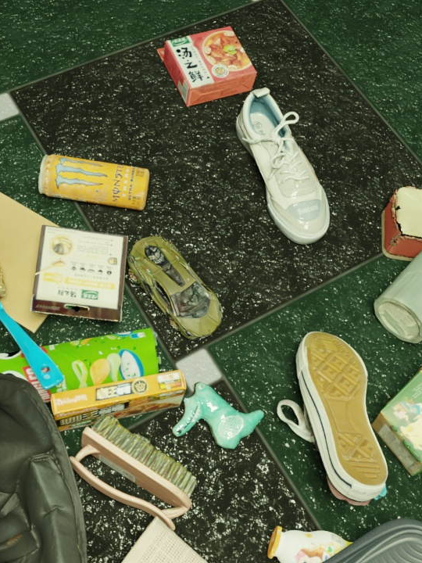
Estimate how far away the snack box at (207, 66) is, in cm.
111.9
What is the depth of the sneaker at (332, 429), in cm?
85.2
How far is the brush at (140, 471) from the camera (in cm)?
81.3
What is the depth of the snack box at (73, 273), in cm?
91.5
